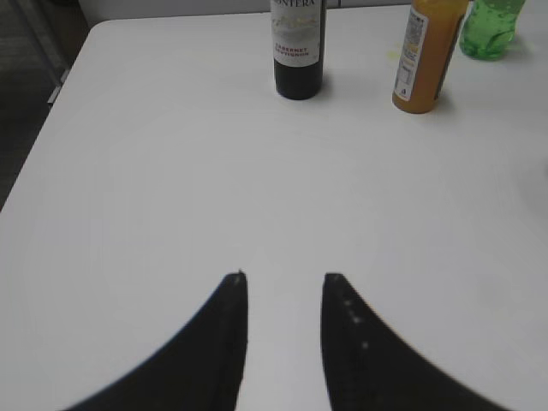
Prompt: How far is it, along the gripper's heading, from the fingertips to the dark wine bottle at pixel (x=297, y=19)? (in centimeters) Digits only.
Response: 36.8

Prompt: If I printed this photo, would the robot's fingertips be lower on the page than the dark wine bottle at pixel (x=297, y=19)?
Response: yes

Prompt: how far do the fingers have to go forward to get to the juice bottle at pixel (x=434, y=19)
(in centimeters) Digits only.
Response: 34.1

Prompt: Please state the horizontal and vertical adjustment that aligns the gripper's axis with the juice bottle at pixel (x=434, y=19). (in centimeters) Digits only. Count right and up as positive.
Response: 14.8, 8.6

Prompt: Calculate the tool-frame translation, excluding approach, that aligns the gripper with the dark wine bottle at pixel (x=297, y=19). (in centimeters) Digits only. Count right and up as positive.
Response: 1.7, 8.8

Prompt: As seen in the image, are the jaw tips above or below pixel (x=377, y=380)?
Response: above

